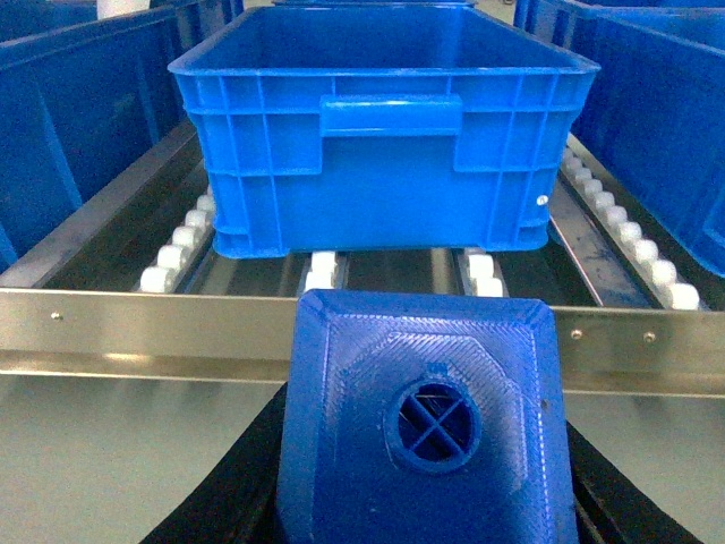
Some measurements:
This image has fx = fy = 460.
what depth is the point at (x=647, y=317) at
[cm] Tell me briefly. -> 34.3 cm, roughly.
Which lies at the greater depth: the point at (x=138, y=129) or the point at (x=523, y=159)? Answer in a sentence. -> That would be the point at (x=138, y=129).
dist the point at (x=423, y=339) to the point at (x=523, y=159) (cm)? Tell me briefly. -> Just about 34.0 cm.
I'd like the distance from the camera to the point at (x=250, y=115). [cm] Answer in a sentence. -> It's about 33.1 cm away.
